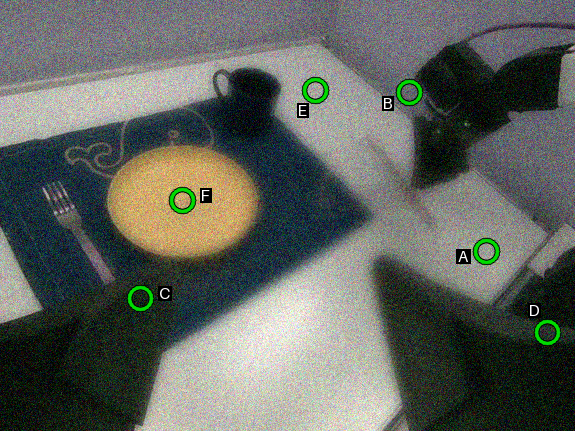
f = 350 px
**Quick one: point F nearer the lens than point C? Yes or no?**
No.

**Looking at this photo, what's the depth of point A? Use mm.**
602

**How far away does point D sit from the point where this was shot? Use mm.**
61

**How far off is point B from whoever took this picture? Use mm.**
844

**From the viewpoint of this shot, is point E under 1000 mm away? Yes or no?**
Yes.

